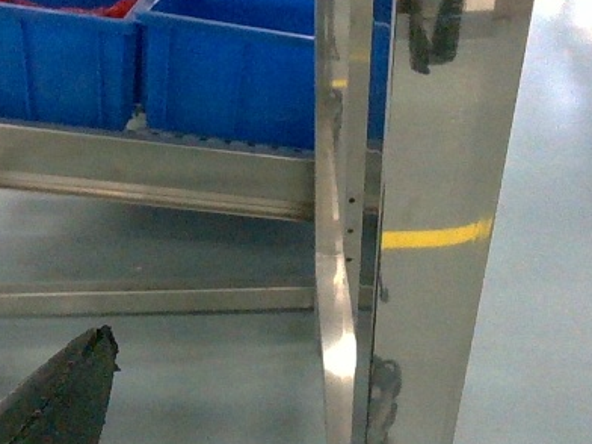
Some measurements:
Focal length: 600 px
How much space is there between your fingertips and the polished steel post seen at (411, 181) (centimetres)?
Around 9.4 centimetres, I'd say.
